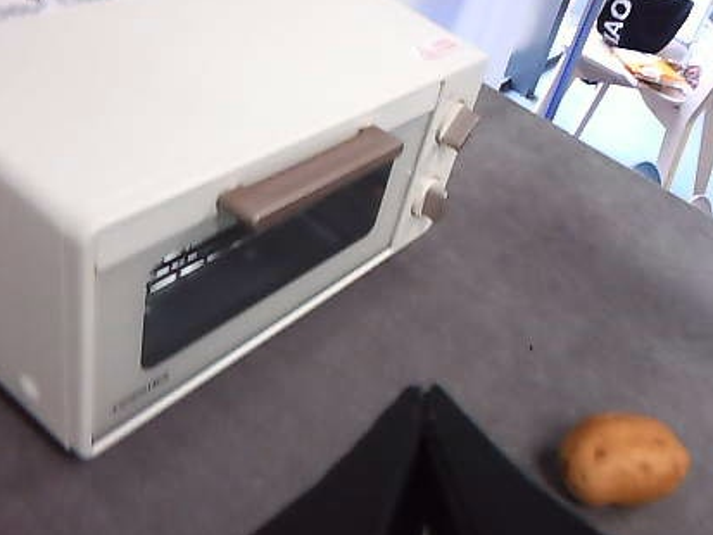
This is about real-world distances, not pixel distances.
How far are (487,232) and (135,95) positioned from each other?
0.42 m

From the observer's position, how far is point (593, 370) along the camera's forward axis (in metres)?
0.66

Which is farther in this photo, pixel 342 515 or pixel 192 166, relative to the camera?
pixel 192 166

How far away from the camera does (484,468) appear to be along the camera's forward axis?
3.86 inches

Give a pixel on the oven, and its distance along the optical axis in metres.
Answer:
(152,169), 0.402 metres

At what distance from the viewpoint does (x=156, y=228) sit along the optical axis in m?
0.40

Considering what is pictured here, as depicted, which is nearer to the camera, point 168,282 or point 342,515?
point 342,515

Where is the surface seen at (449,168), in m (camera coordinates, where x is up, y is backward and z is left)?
(0.083, -0.650, -0.078)

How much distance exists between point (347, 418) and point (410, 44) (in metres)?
0.28

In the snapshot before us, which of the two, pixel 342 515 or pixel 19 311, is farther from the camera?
pixel 19 311

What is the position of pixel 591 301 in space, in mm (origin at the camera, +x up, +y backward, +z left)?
(-32, -726, -222)

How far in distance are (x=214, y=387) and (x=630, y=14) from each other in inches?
68.67

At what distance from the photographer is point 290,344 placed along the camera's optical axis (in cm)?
61.1

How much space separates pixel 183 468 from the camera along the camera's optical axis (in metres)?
0.52

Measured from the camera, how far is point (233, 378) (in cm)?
57.6

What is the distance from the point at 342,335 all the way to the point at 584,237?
0.32 metres

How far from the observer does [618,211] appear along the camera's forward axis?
0.85 metres

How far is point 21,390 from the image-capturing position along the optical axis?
484 mm
